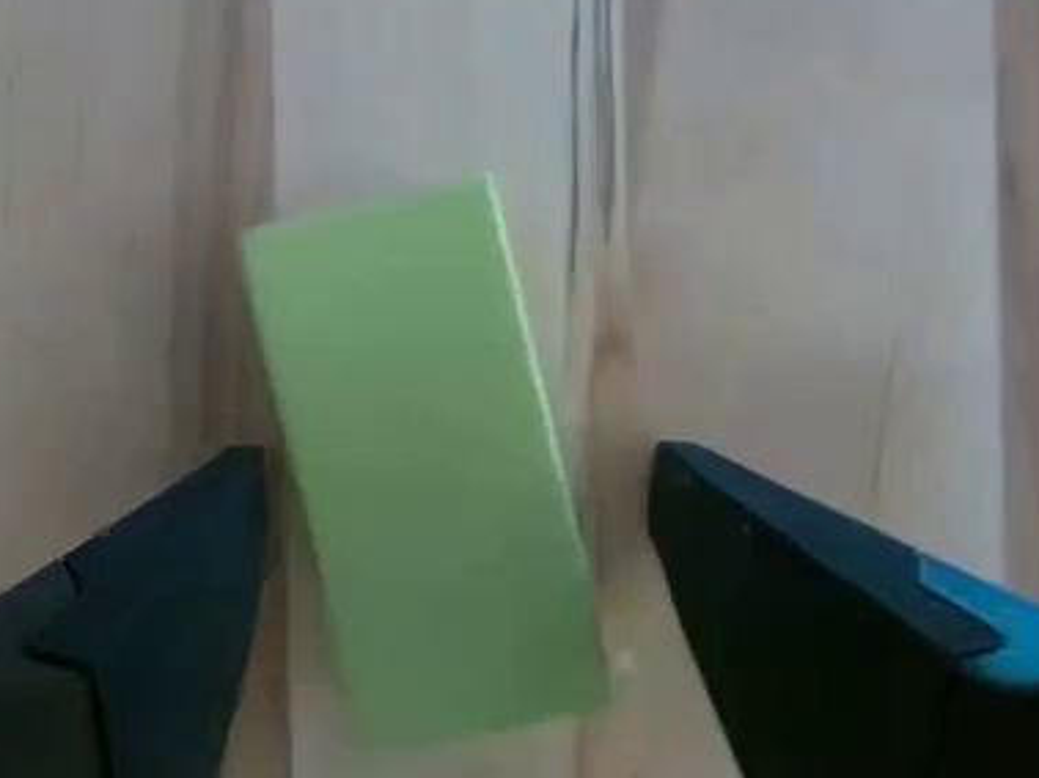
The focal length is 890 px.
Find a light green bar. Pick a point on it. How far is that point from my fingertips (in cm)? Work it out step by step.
Where the fingertips would meet: at (478, 482), depth ≈ 10.9 cm
Light green bar: at (430, 507), depth ≈ 9.3 cm
Ahead = object depth - fingertip depth = 9.3 - 10.9 = -1.6 cm
Right of the fingertips ≈ -0.7 cm
Down from the fingertips ≈ 0.0 cm
Distance = sqrt(ahead^2 + right^2 + down^2) = sqrt((-1.6)^2 + (-0.7)^2 + 0.0^2) = 1.7 cm
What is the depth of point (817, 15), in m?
0.102
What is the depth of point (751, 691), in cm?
8.4
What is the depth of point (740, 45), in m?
0.103
